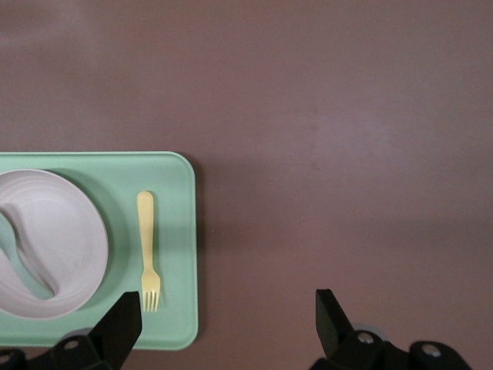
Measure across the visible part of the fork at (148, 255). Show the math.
Physical size ≈ 16.2 cm
Edges: (145, 190), (152, 310)
Size in the image = √((152 - 145)² + (310 - 190)²) = 120 px
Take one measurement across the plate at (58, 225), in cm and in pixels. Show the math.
Physical size ≈ 11.8 cm
Edges: (20, 244), (107, 244)
Size in the image = 107 - 20 = 87 px
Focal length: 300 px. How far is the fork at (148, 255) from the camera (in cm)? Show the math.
Depth = focal length · physical size / size in the image = 300 · 16.2 / 120 = 40.5 cm
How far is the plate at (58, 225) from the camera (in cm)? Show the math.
Depth = focal length · physical size / size in the image = 300 · 11.8 / 87 = 40.7 cm
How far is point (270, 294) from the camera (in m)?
0.39
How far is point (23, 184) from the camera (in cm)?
37.4
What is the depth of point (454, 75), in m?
0.35
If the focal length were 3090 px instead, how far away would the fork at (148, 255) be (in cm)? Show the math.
Depth = focal length · physical size / size in the image = 3090 · 16.2 / 120 = 417.1 cm
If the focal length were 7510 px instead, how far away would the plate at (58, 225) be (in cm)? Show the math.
Depth = focal length · physical size / size in the image = 7510 · 11.8 / 87 = 1018.6 cm
